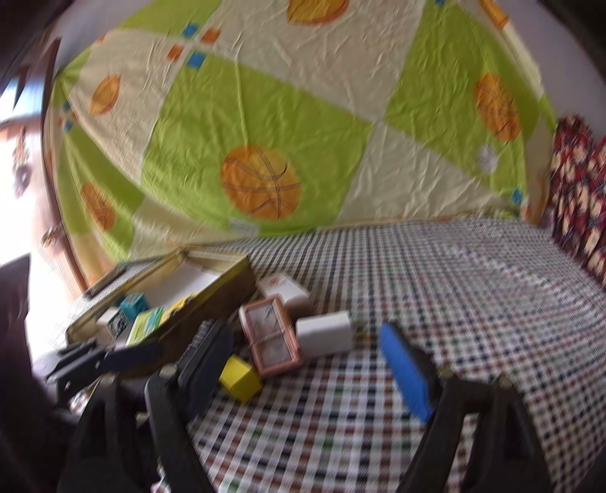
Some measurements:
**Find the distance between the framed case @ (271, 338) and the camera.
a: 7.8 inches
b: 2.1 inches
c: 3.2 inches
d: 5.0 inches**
a

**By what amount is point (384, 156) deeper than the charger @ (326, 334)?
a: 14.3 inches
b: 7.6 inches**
b

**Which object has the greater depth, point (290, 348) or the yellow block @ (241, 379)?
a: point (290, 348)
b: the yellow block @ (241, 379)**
a

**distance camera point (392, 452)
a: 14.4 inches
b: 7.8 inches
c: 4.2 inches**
c

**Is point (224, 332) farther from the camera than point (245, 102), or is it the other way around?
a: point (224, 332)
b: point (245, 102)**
b

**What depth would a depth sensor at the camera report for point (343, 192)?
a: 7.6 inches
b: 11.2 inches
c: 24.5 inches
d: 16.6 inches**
d

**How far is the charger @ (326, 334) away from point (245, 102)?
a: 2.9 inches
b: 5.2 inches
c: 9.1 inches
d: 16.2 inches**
d

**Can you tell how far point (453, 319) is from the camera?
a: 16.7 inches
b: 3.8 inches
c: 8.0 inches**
c

